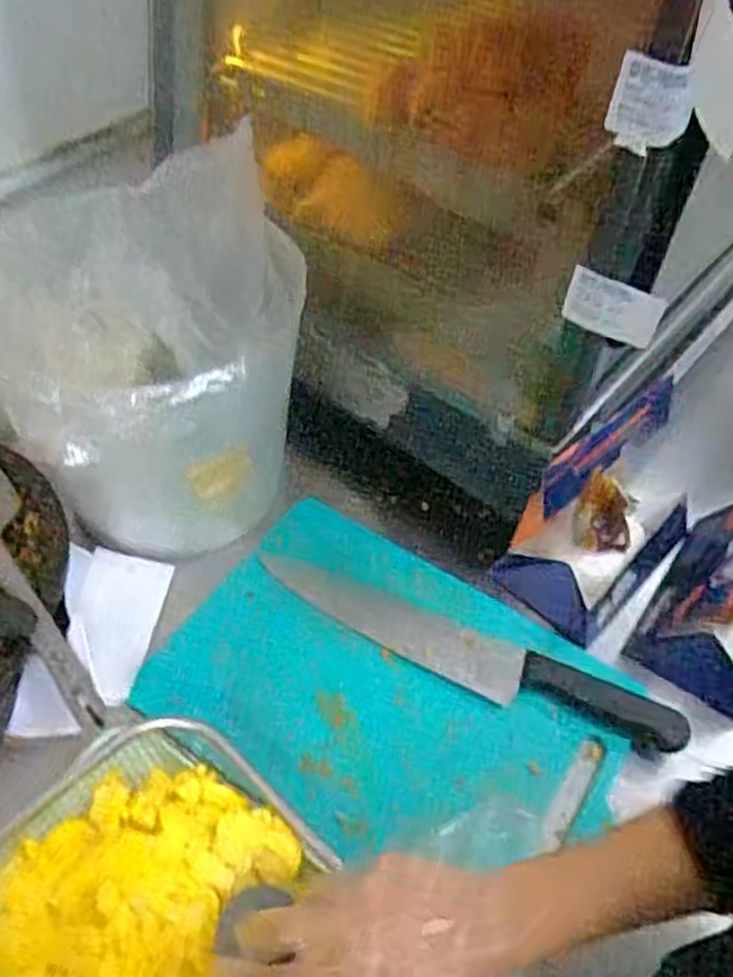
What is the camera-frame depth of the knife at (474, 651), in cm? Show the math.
Edge pixels: (265, 569), (689, 741)
True size parallel to the image plane ≈ 37.8 cm
Size in pixels = √((689 − 265)² + (741 − 569)²) = 458 px
Focal length ≈ 780 px
Depth = focal length × true size ÷ size in pixels = 780 × 37.8 ÷ 458 = 64.4 cm
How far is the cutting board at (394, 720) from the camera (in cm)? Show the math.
Edge pixels: (207, 598), (598, 832)
True size parallel to the image plane ≈ 37.0 cm
Size in pixels = √((598 − 207)² + (832 − 598)²) = 456 px
Depth = focal length × true size ÷ size in pixels = 780 × 37.0 ÷ 456 = 63.3 cm
